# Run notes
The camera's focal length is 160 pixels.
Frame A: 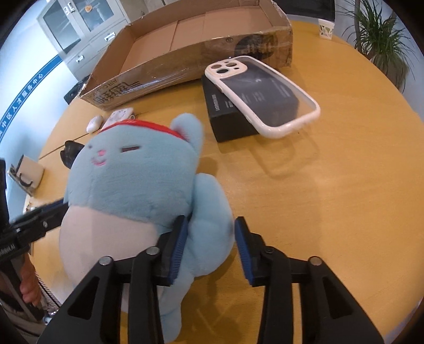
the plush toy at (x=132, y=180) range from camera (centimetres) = 10.8
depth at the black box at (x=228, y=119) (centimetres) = 17.1
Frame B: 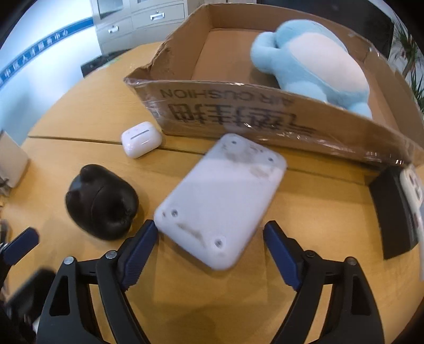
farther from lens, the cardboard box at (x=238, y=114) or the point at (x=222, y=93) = cardboard box at (x=238, y=114)
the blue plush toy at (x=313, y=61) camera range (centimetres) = 11.5
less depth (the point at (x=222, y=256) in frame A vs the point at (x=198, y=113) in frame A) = point at (x=222, y=256) in frame A
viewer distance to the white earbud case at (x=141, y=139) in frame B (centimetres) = 16.8
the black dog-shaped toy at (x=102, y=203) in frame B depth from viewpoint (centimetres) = 10.7
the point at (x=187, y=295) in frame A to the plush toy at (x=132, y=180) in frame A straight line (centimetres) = 12.8
